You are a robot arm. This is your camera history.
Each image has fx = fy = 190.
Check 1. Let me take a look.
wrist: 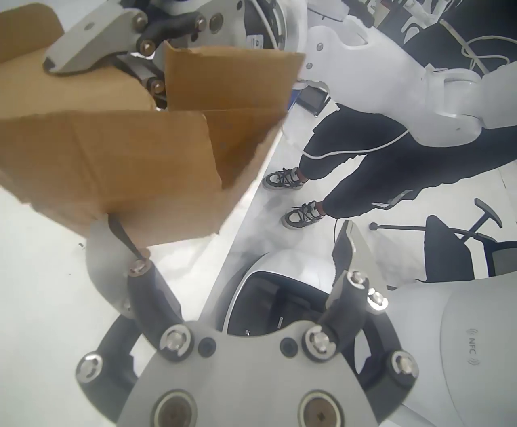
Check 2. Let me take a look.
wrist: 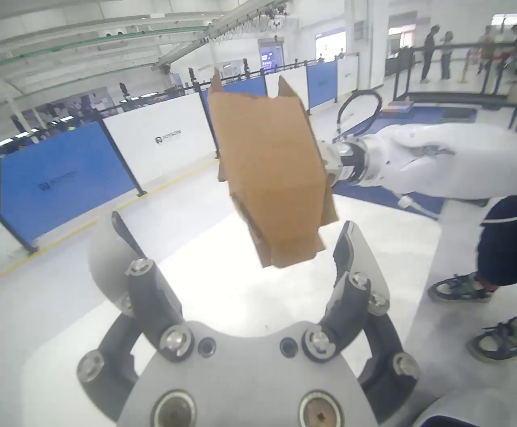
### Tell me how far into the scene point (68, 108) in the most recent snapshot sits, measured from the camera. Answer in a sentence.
It's roughly 382.6 centimeters from the lens.

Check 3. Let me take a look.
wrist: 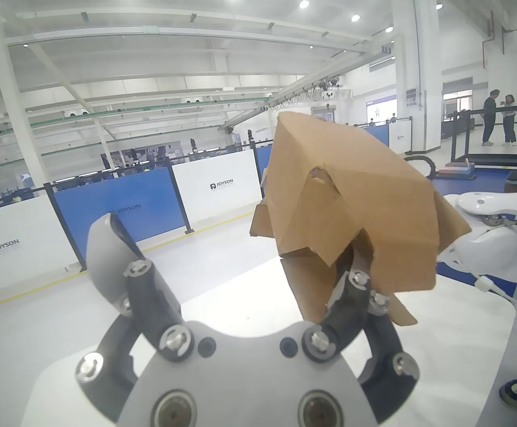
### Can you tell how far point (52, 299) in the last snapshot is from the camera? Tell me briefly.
About 202.6 centimeters.

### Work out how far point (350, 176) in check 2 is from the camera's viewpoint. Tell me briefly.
About 28.6 centimeters from the camera.

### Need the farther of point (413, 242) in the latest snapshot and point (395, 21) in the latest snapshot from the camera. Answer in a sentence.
My answer is point (395, 21) in the latest snapshot.

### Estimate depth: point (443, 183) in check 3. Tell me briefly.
Estimated at 81.8 centimeters.

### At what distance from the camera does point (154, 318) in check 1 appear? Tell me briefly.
6.3 centimeters, roughly.

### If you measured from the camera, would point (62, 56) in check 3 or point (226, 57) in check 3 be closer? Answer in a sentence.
The nearer one is point (62, 56) in check 3.

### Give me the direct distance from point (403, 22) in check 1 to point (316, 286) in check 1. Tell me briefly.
329.9 centimeters or so.

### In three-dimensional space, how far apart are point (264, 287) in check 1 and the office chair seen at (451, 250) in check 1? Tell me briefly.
Somewhere around 111.5 centimeters.

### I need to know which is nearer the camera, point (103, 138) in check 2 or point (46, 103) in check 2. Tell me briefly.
Point (103, 138) in check 2, I think.

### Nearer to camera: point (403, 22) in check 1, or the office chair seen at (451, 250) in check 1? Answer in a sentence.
The office chair seen at (451, 250) in check 1 is in front.

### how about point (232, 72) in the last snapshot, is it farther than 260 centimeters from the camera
yes

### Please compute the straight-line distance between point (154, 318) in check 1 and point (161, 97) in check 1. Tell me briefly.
Close to 12.9 centimeters.

